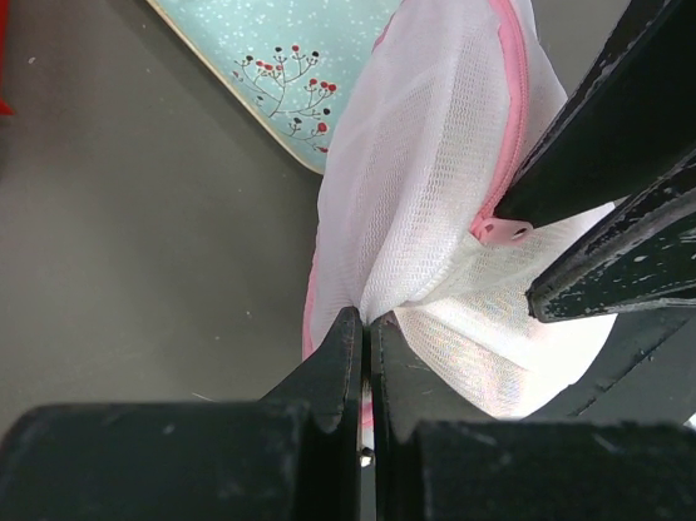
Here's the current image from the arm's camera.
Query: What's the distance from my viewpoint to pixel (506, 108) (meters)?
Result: 0.125 meters
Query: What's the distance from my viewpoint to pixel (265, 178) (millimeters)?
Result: 294 millimeters
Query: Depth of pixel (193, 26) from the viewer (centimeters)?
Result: 27.9 centimeters
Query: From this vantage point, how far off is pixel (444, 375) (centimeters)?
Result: 16.0 centimeters
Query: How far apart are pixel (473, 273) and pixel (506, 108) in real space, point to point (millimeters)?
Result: 45 millimeters
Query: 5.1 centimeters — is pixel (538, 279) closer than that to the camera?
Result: no
